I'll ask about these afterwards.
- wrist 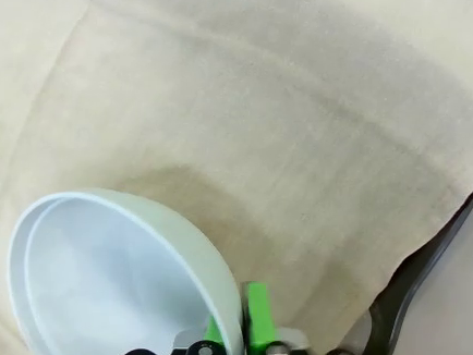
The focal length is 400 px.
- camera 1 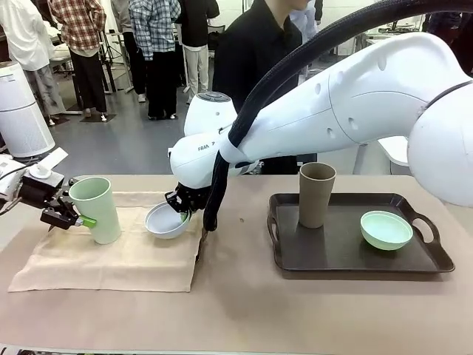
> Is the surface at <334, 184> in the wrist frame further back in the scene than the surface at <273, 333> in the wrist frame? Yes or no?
Yes.
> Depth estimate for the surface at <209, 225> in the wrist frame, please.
18 cm.
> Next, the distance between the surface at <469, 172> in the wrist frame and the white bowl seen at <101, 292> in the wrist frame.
16 cm.
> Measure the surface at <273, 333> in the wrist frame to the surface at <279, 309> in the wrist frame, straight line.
6 cm.
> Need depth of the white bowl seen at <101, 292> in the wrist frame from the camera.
17 cm.
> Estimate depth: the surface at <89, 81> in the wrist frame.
19 cm.
